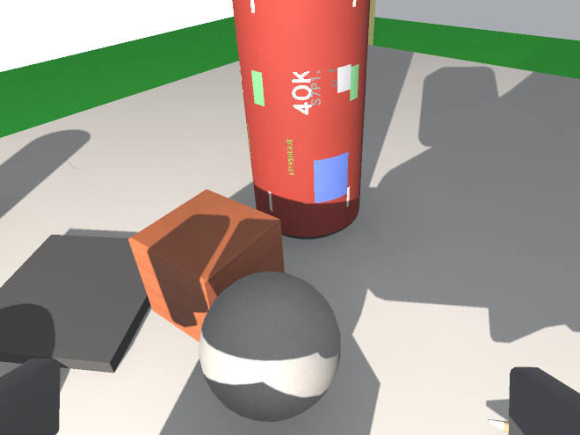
(1) Q: how far are the fingertips from the can at pixel 304,86?
Solution: 11 cm.
(2) Are my finger tips less than 2.6 cm off from the cube at pixel 203,255? (yes/no)
Solution: No.
(3) Give the horizontal offset in the image from the fingertips to the point at 256,241.
Solution: Left: 1 cm.
